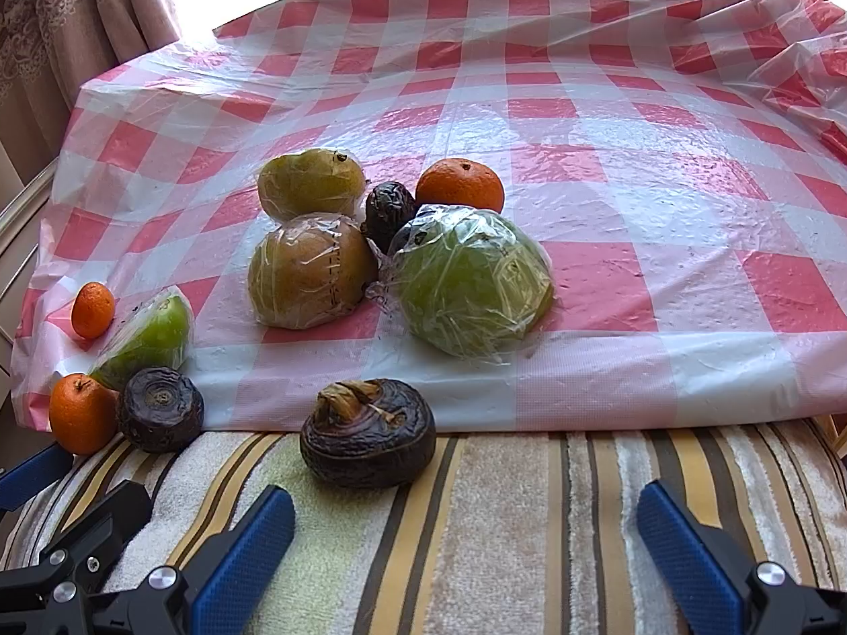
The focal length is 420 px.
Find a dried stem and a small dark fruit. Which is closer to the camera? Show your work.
Dried stem: pixel (344, 400), depth ≈ 11.6 cm
Small dark fruit: pixel (388, 204), depth ≈ 16.1 cm
Compare the depths: 11.6 < 16.1
Answer: dried stem
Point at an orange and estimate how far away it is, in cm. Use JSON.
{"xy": [459, 184], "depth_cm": 17.0}
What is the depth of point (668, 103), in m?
0.30
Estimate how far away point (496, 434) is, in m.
0.14
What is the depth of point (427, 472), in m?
0.12
